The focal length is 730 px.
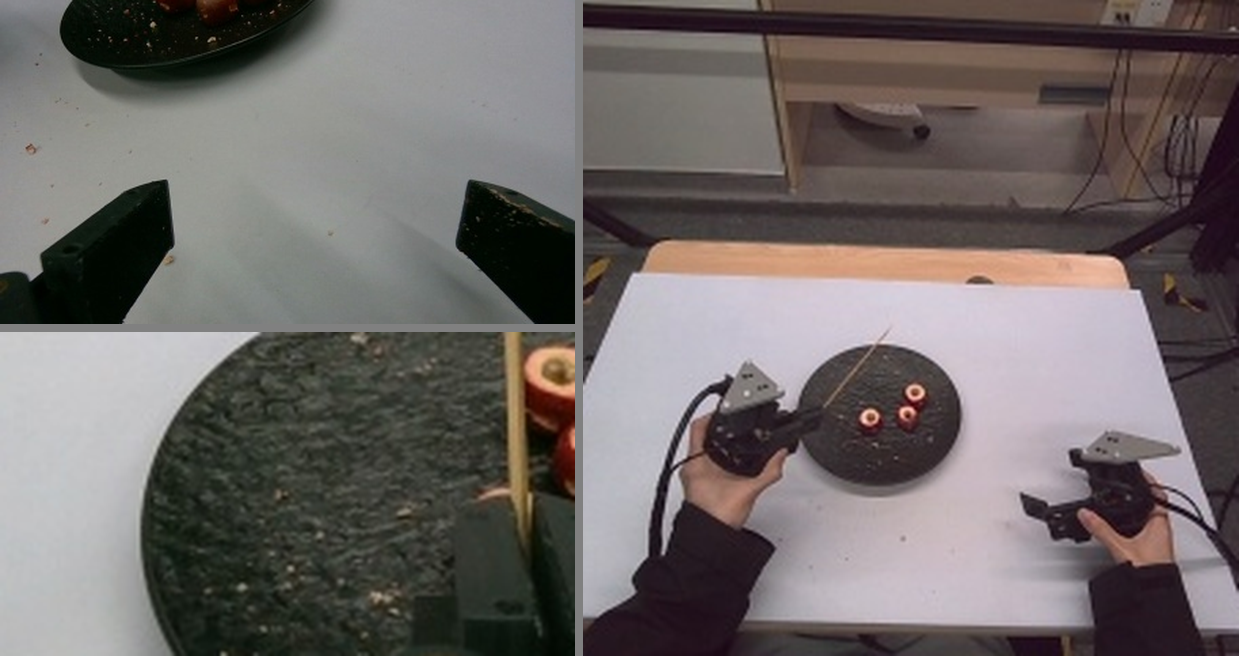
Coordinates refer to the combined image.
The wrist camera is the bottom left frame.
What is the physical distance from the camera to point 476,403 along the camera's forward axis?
0.824ft

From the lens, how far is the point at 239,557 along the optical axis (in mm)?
210

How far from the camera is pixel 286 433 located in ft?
0.793

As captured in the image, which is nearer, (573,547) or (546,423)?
(573,547)

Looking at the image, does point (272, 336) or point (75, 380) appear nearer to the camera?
point (272, 336)

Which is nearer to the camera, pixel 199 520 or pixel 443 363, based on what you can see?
pixel 199 520

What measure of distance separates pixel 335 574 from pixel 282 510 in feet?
0.088

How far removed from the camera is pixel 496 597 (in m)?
0.079

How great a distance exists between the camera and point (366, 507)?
0.226m

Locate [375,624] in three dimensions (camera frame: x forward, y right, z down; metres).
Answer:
(0.199, 0.025, 0.036)

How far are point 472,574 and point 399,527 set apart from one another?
137mm

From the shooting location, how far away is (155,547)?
20.6cm

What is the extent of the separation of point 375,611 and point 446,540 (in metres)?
0.034

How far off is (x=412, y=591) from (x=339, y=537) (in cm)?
2.8

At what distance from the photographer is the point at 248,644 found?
19.0 cm

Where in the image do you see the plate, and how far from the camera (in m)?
(292,487), 0.229 m

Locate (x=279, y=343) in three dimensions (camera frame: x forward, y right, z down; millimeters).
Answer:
(263, -2, -53)

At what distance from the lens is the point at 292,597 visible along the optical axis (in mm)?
204
